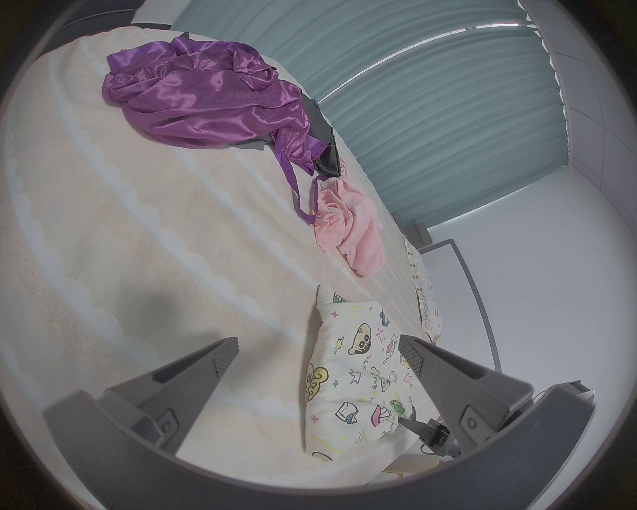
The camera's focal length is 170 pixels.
Input: Tell me the distance between the camera and the point at <432, 230>. I need it in mm. No need to be exact.
Output: about 1674 mm
Input: Tell me the distance between the camera and the point at <410, 186>. I need it in mm. No need to be exact.
Output: about 1448 mm
Input: Tell me the distance between the camera and the point at <180, 296>. I need it in mm. No need to be exact.
Output: about 105 mm
